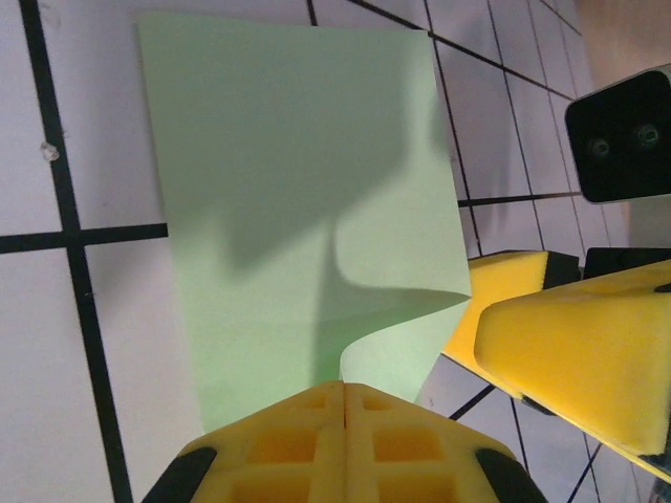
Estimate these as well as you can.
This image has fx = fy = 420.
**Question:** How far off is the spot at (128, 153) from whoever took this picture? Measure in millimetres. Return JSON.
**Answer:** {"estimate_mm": 109}

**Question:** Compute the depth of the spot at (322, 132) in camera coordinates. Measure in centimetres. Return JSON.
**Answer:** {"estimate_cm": 15.7}

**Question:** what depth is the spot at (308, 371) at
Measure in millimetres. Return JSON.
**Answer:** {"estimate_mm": 133}

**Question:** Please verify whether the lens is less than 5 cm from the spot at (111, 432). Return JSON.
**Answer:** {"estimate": false}

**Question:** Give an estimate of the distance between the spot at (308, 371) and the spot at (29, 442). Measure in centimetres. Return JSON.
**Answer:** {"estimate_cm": 7.3}

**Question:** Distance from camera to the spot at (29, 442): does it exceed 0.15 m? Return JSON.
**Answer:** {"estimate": false}

